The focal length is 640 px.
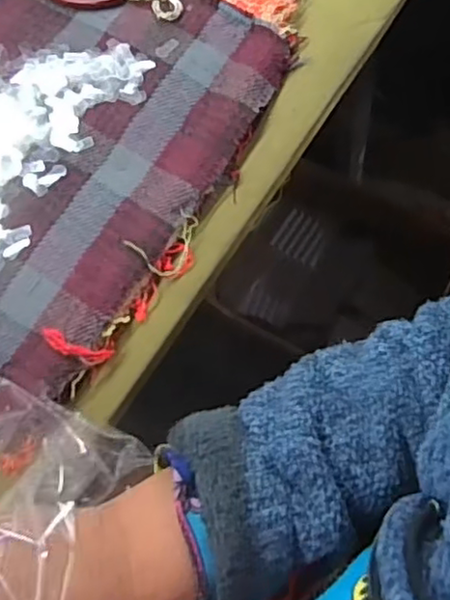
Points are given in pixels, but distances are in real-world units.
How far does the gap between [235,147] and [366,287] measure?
756 millimetres

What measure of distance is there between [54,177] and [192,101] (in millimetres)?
103

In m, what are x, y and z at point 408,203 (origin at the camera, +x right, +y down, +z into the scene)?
(0.333, -0.175, 1.128)

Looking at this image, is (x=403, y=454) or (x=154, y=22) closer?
(x=403, y=454)

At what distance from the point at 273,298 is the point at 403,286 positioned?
23.2 cm

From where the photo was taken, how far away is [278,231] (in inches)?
44.19

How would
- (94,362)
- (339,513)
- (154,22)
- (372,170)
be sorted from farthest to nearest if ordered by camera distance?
(372,170) > (154,22) > (94,362) > (339,513)

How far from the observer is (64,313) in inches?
15.66

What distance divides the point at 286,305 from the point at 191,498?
2.665ft

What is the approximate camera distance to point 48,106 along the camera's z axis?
433 millimetres

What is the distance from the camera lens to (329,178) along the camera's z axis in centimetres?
113.2

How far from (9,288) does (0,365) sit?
0.05 metres

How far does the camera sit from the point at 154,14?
44.3cm

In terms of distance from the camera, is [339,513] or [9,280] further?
[9,280]

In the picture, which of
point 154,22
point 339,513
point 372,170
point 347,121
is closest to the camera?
point 339,513

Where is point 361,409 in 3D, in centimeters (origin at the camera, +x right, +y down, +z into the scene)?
(6.8, 5.3, 32.5)

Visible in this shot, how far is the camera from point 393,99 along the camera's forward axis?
3.518ft

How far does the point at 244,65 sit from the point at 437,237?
789 millimetres

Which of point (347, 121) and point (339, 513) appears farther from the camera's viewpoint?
point (347, 121)

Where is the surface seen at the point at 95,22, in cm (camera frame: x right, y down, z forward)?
(-9.5, -20.2, 45.2)

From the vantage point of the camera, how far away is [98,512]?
1.043ft

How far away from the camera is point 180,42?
43.7 centimetres

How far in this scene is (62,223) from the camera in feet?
1.36
